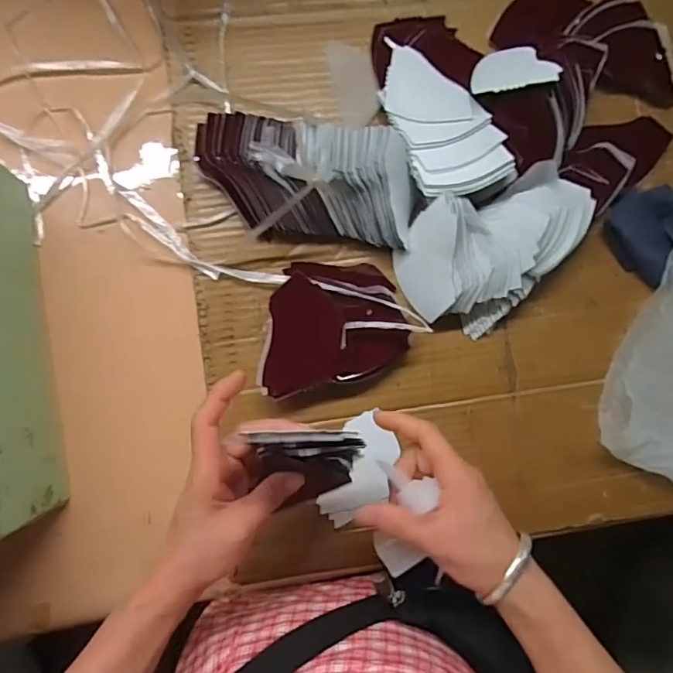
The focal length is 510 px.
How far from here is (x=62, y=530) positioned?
453 mm

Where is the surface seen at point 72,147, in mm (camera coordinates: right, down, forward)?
(-244, -175, 472)

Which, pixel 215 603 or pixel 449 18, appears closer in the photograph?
pixel 215 603

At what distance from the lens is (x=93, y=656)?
1.035 ft

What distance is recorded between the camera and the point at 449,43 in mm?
498

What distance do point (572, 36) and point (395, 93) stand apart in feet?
0.635

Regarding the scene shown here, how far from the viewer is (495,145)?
1.499 ft

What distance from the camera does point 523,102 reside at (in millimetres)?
458

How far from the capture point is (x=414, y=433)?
37.8 cm

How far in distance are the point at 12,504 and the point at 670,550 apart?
4.255 ft

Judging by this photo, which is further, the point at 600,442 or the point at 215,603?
the point at 600,442

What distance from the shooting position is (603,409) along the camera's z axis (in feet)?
1.636

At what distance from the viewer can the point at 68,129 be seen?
47.1 cm

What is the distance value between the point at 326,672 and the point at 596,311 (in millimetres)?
397

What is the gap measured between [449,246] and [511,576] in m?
0.262

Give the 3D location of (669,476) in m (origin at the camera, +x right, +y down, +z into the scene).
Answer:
(0.316, 0.133, 0.486)

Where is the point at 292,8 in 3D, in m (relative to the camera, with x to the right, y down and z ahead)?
(-0.043, -0.320, 0.500)

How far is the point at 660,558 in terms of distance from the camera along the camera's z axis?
114.8 centimetres

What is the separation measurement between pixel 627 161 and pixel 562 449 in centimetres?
29.0

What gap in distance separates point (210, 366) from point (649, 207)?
17.80 inches
